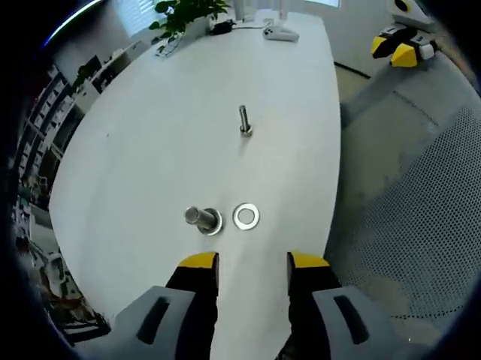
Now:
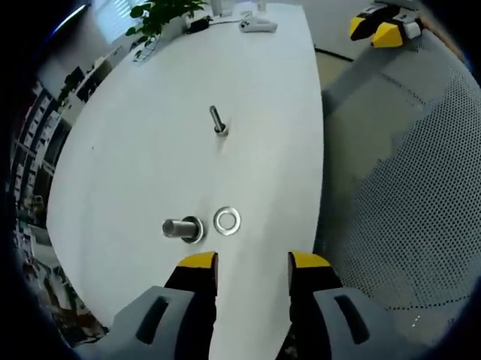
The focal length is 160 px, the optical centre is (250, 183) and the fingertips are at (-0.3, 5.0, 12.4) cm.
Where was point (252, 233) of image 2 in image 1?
[269, 231]
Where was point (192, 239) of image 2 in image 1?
[209, 231]
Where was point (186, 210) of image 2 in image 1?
[206, 202]
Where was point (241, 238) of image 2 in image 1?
[257, 234]
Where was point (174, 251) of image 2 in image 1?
[188, 242]
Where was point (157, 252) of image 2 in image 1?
[169, 244]
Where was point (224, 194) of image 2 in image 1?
[244, 191]
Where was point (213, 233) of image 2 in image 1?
[230, 227]
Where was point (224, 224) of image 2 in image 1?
[243, 219]
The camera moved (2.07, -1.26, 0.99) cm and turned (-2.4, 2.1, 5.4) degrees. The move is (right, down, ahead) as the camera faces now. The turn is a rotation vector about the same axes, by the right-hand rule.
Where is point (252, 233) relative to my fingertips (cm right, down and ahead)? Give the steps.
Match in image 1: (269, 231)
Lens distortion: small
With the camera's turn undone = (269, 231) rotated by (2.4, -2.1, -5.4) degrees = (267, 222)
Parallax in x = 267 − 252 = 15 px
Pixels from centre = 267 − 250 = 17 px
Depth = (focal length × move right − pixels from centre × move ahead) / parallax = (160 × 2.07 − 17 × 0.99) / 15 = (331.2 − 16.83) / 15 = 314.37 / 15 = 21.0 cm
Right of the camera ≈ 0.4 cm
Down from the camera ≈ 6.9 cm
From the fingertips = (right, down, depth) − fingertips = (0.4, 6.9, 21.0) − (-0.3, 5.0, 12.4) = (0.7, 1.9, 8.6) cm
Between the fingers? no
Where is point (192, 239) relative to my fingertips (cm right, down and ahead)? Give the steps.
Match in image 1: (209, 231)
Lens distortion: too large to triangulate
Depth by eye ≈ 19.5 cm
Right of the camera ≈ -7.8 cm
Down from the camera ≈ 7.6 cm
From the fingertips = (right, down, depth) − fingertips = (-7.8, 7.6, 19.5) − (-0.3, 5.0, 12.4) = (-7.5, 2.6, 7.1) cm
Between the fingers? no
